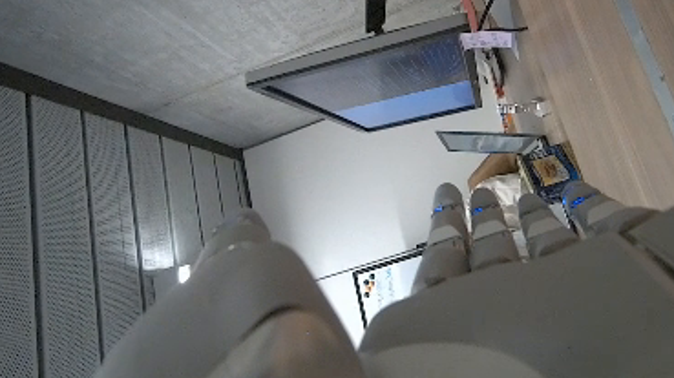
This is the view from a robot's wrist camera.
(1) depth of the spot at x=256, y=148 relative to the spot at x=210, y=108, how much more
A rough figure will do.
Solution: 0.6m
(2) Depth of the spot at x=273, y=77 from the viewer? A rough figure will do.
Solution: 0.7m
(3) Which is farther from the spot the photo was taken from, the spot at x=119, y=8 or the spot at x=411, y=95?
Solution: The spot at x=119, y=8
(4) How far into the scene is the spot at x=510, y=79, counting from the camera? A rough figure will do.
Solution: 1.0m
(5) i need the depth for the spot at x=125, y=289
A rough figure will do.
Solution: 1.8m
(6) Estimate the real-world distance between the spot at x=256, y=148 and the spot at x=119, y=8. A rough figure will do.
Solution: 1.4m
